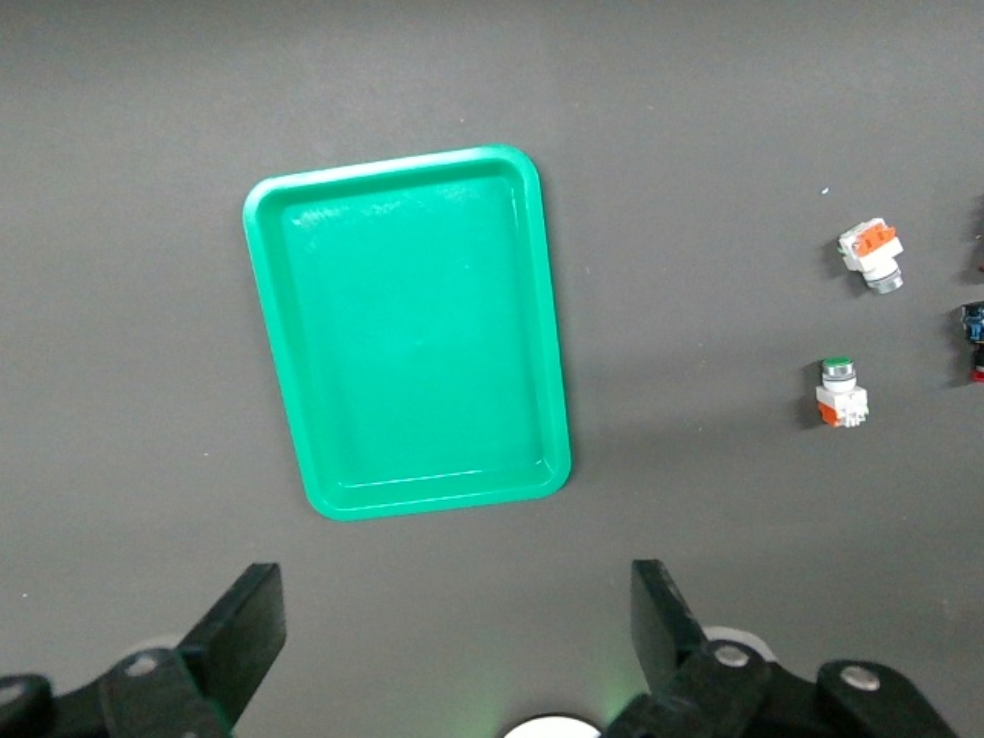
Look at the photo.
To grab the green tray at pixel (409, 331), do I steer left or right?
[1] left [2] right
1
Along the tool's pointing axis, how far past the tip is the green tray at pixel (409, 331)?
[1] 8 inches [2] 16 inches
2
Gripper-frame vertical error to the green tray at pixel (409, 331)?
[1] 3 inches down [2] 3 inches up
2
